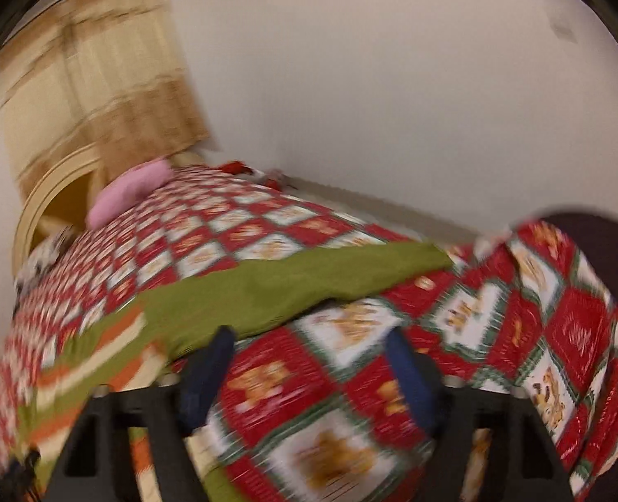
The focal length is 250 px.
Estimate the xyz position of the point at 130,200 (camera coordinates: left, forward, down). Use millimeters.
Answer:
(896, 1032, -267)

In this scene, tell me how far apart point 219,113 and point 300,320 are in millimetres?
1876

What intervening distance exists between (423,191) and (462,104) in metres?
0.486

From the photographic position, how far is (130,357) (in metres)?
0.255

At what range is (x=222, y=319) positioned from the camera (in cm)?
27.3

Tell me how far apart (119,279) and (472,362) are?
0.634m

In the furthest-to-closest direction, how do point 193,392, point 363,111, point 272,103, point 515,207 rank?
point 272,103, point 363,111, point 515,207, point 193,392

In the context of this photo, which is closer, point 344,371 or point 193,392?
point 193,392

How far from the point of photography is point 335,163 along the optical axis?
1.500 metres

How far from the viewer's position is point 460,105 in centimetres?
69.9

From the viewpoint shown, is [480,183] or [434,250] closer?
[434,250]

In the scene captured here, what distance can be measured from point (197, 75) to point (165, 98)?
32.0cm

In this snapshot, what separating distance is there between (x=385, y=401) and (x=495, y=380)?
0.293 feet

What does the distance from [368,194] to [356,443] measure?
4.596ft

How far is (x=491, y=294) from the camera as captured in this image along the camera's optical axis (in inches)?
8.10

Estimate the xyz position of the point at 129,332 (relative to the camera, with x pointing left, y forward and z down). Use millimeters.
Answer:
(273, 300, 120)

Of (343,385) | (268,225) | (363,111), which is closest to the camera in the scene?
(343,385)

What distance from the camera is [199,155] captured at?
165.2 centimetres

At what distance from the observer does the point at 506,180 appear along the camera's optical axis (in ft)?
2.335

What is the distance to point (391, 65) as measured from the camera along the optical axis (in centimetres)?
81.1

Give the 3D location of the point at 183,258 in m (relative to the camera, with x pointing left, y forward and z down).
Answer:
(0.233, 0.433, 0.012)

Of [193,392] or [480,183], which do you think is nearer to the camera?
[193,392]

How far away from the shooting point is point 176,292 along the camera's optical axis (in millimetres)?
342
